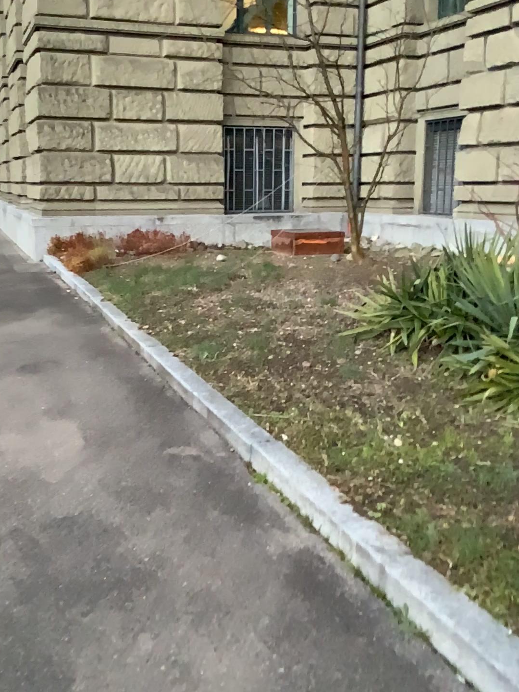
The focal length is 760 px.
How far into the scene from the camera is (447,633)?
2330mm

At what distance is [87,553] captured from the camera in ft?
9.71

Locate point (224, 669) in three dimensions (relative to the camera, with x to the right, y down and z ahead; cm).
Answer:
(-11, 97, 232)

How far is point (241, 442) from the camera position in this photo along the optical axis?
154 inches

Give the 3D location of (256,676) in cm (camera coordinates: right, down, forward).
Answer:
(-1, 97, 229)

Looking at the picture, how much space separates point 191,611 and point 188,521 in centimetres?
67

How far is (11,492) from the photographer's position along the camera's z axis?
11.5ft

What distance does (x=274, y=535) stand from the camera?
124 inches

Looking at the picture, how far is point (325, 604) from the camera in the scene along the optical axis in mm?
2668

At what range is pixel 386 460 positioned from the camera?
3660 millimetres

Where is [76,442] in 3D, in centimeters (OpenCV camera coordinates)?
(-100, 52, 413)

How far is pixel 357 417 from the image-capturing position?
14.0ft

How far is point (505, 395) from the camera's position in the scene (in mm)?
4441

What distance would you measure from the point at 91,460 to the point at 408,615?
1946 mm

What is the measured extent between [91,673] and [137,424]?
7.24 feet
